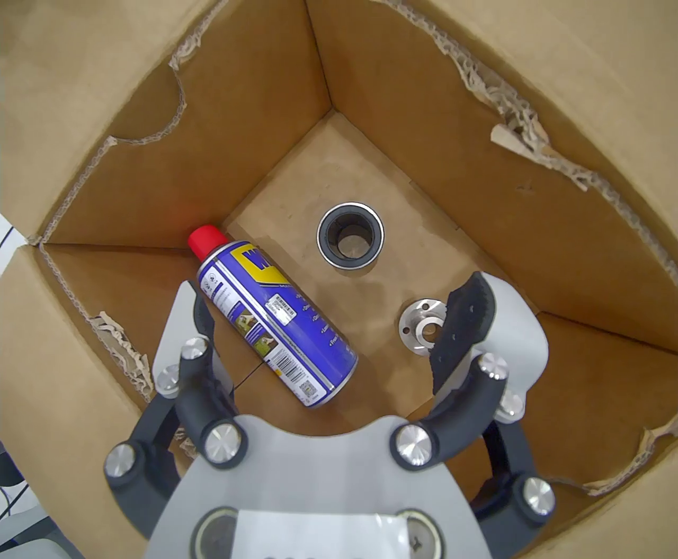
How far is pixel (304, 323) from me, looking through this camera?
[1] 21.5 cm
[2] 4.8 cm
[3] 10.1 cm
1
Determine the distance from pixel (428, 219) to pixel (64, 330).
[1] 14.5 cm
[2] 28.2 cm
2
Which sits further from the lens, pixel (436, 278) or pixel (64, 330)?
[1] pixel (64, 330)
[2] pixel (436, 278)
2
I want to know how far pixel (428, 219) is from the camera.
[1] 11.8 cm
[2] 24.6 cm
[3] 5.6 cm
2
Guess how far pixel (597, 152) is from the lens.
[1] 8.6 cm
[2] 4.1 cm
1
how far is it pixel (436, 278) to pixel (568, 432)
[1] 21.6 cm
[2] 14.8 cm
2
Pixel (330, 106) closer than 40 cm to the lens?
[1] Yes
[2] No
1
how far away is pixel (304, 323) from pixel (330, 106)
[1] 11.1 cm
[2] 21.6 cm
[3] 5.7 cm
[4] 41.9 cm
2
